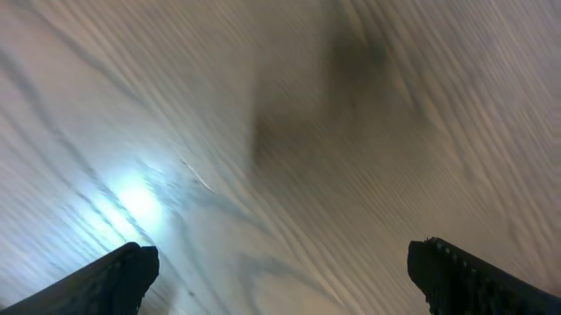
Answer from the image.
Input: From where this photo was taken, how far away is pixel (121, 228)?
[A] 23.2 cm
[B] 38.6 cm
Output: A
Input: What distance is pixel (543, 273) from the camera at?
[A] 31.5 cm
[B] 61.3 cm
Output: A
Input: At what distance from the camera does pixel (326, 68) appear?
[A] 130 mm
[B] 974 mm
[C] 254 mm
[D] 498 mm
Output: C
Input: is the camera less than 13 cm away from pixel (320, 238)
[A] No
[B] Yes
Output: A
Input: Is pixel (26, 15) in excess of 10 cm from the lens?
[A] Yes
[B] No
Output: A
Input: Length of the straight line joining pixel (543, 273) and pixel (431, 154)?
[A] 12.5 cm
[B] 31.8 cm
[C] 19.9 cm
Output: C
